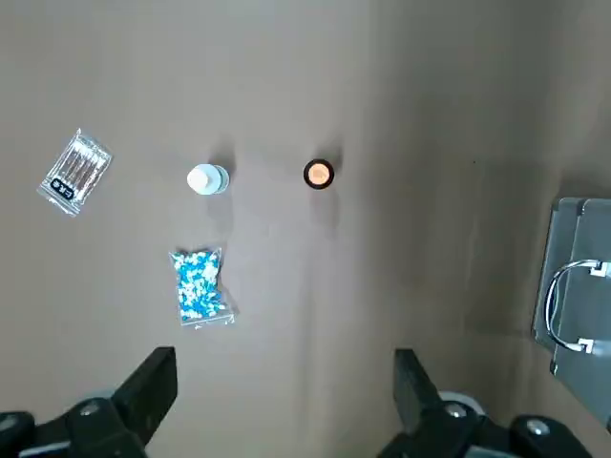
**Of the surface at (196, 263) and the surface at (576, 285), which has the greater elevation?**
Of the surface at (196, 263) and the surface at (576, 285), the surface at (576, 285) is higher.

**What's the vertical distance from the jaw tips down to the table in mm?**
The tool tip's height over the table is 467 mm.

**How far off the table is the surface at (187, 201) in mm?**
The surface at (187, 201) is 0 mm above the table.

